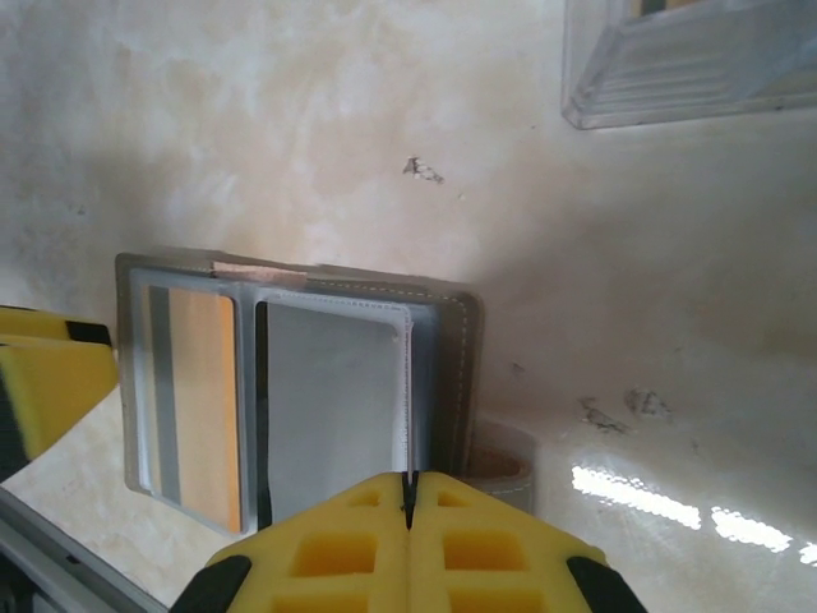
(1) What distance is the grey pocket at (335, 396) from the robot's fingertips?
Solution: 5.8 cm, roughly.
